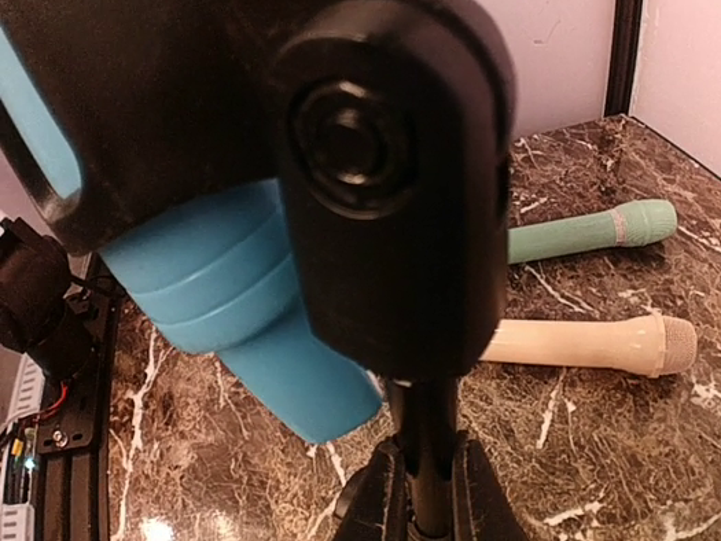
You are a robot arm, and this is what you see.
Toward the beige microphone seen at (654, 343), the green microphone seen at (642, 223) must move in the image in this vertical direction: down.
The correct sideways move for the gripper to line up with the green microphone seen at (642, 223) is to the right.
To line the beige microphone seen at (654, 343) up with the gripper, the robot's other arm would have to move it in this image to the left.
